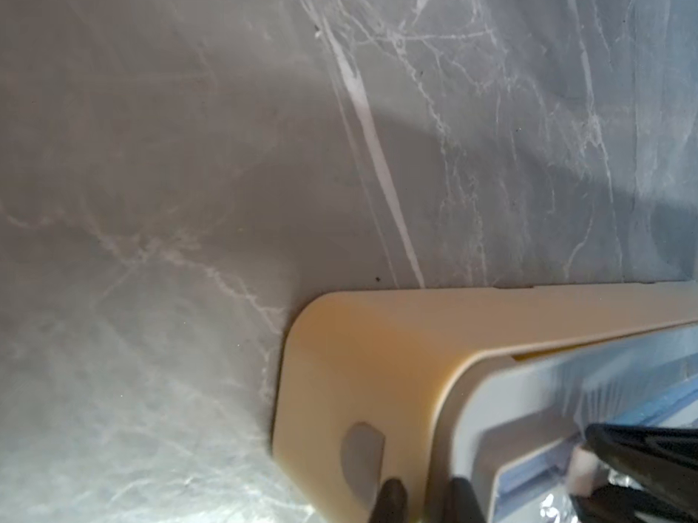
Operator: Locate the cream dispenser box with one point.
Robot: <373, 371>
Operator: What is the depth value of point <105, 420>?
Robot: 11.9cm
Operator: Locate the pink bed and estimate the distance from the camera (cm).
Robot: Pink bed not found
